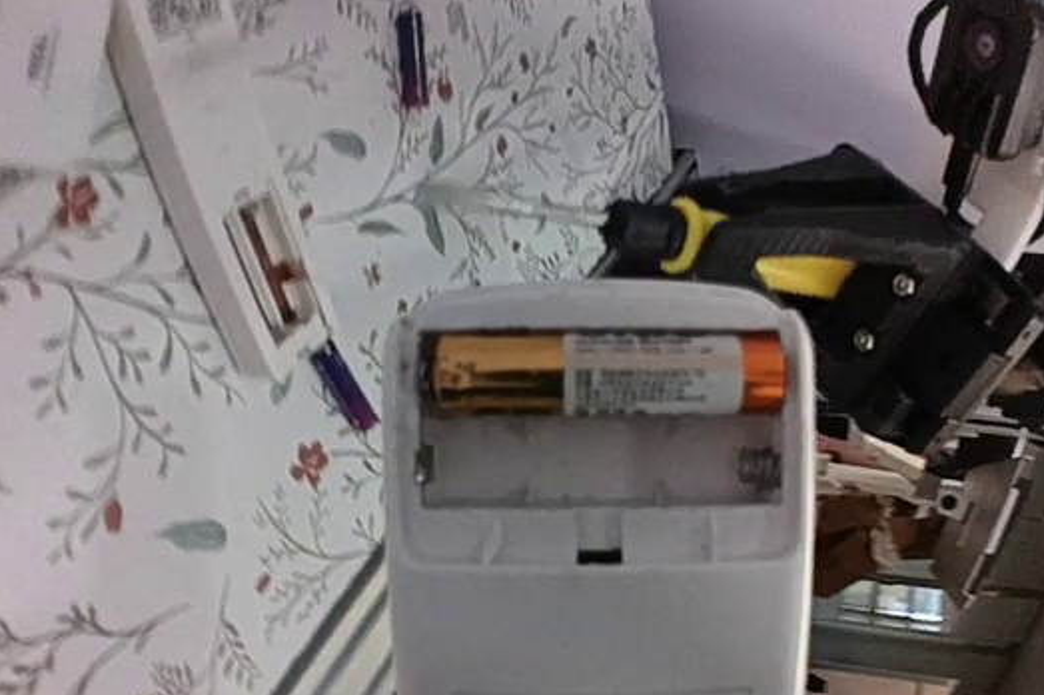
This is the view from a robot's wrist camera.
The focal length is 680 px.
A robot must reject the incorrect claim about distance to the camera. Which does it reject: the dark blue battery @ (408, 22) is nearer or the orange battery @ (567, 372) is nearer?
Answer: the dark blue battery is nearer
An instruction says 'move ___ from the orange battery @ (567, 372) to reach the dark blue battery @ (408, 22)' in the camera's view. Which word would make it wrong, right or left?
Answer: right
To close the gap between the orange battery @ (567, 372) and the dark blue battery @ (408, 22) by moving only the orange battery @ (567, 372), which way should the arm slide it in the image, right or left?
Answer: left
